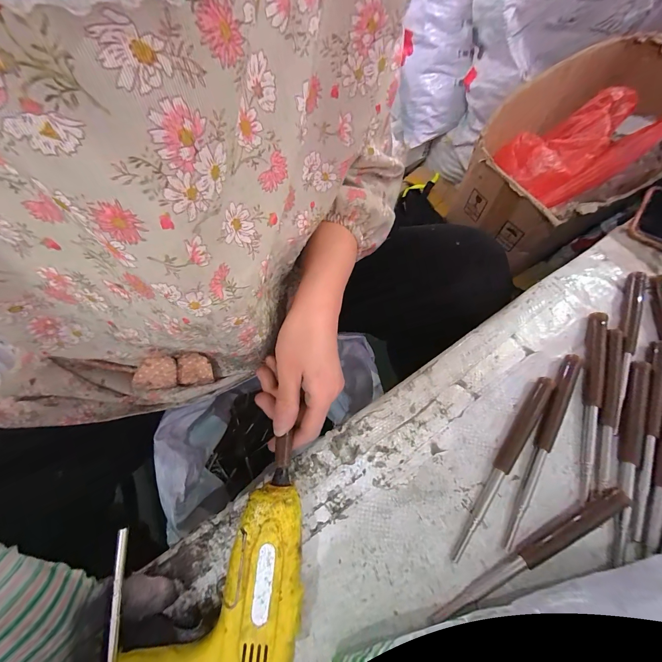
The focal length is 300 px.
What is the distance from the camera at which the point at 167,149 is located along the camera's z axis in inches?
4.38

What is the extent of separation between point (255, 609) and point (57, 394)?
0.29 metres

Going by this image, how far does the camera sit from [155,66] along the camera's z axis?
97 mm

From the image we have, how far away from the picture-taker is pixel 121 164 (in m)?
0.11

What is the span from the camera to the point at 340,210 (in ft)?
0.94

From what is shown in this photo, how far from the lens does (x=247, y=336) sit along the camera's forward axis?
0.22 meters

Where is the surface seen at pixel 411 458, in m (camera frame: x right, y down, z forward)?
(0.069, 0.110, 0.261)

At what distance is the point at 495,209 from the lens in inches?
22.88

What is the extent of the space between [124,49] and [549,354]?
1.197ft

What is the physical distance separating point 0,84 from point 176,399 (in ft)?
0.99

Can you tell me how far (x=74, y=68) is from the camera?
0.09m

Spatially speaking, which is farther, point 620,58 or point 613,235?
point 620,58

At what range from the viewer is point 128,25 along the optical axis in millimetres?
88

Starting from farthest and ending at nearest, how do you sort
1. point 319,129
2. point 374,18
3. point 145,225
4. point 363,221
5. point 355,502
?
1. point 363,221
2. point 355,502
3. point 319,129
4. point 374,18
5. point 145,225

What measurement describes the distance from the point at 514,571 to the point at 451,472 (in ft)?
0.26

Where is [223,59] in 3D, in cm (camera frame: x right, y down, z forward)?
(-3.7, -9.5, 10.6)

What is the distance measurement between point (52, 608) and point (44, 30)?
9.71 inches

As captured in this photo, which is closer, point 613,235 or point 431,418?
point 431,418

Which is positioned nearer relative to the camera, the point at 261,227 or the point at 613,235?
the point at 261,227

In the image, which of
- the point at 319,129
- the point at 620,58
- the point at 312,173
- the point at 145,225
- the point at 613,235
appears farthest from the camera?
the point at 620,58

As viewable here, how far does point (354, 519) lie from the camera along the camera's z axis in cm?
24.6

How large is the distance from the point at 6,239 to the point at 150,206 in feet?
0.33

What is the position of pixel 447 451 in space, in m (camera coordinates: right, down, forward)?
(0.103, 0.106, 0.267)
